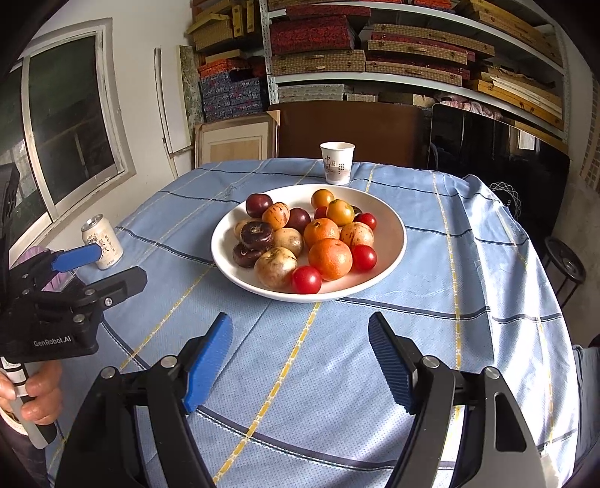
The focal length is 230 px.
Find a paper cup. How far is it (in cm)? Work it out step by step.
Position in the image: (336, 162)
Edge pixels: (322, 160), (352, 165)
Size in pixels = √((352 - 322)² + (165 - 160)²) = 30 px
True size ≈ 6.3 cm
Distance = focal length · true size / size in pixels = 230 · 6.3 / 30 = 48.3 cm
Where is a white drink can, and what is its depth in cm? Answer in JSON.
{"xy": [103, 242], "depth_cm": 29.3}
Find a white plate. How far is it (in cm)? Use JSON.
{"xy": [390, 225], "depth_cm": 30.4}
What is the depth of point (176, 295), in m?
0.27
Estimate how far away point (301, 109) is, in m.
1.15
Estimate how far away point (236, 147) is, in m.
1.32
